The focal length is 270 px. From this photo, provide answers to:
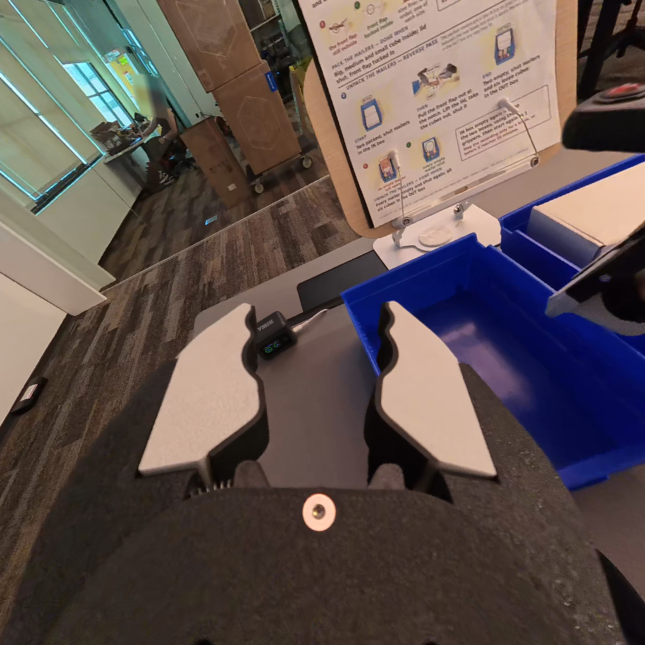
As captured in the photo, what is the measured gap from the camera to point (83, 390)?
1934mm

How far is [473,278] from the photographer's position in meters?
0.42

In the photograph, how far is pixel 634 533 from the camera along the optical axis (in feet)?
0.79

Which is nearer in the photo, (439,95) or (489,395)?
(489,395)

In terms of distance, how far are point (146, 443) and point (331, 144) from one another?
401 mm

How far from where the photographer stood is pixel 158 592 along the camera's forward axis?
4.0 centimetres

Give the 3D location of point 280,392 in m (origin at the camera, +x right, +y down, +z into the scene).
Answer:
(-0.071, 0.118, 0.458)

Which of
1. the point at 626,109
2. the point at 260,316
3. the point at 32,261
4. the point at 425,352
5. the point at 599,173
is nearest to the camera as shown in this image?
the point at 425,352

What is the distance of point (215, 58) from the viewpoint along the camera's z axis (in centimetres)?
216.1

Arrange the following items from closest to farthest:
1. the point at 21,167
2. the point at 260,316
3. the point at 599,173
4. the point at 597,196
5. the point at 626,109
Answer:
the point at 626,109 → the point at 597,196 → the point at 599,173 → the point at 260,316 → the point at 21,167

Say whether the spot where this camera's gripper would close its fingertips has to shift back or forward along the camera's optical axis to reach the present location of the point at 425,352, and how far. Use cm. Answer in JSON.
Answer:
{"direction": "back", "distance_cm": 4.9}

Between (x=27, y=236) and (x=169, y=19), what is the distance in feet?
7.16

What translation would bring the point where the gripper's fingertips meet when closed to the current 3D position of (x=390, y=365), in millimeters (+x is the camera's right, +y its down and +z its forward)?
(24, 23, -54)

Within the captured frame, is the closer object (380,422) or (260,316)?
(380,422)

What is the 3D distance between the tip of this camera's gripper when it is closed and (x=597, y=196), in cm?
42.6

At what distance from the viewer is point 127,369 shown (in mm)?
1900

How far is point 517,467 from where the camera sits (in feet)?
0.20

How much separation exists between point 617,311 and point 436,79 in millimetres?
334

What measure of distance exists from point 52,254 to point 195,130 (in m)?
1.83

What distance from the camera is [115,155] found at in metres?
4.54

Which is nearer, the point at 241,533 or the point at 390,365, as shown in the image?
the point at 241,533

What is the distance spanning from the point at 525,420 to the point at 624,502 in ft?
0.31

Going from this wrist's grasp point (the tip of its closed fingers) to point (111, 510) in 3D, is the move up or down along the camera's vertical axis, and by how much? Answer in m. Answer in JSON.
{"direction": "down", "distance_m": 0.045}

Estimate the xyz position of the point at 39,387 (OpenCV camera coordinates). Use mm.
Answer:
(-2212, 509, 2117)

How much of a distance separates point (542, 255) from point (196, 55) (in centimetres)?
297.3

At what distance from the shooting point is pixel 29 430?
6.126 ft

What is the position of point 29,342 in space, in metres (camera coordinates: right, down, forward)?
(-2.516, 0.172, 2.326)
